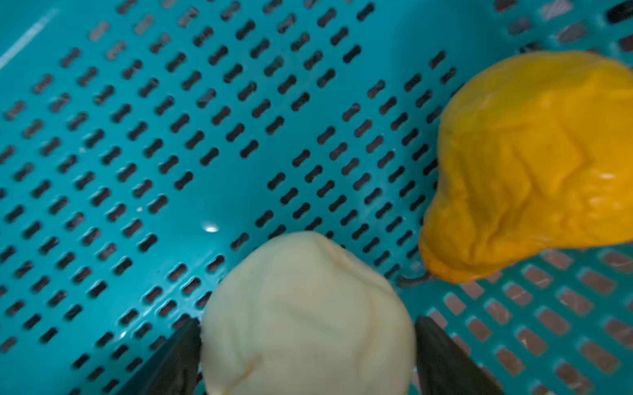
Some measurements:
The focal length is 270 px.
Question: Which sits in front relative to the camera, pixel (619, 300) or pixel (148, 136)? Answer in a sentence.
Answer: Pixel (619, 300) is nearer the lens.

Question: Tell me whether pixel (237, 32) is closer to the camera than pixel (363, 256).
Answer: Yes.

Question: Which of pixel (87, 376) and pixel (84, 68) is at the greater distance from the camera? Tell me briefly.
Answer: Pixel (87, 376), I'd say.

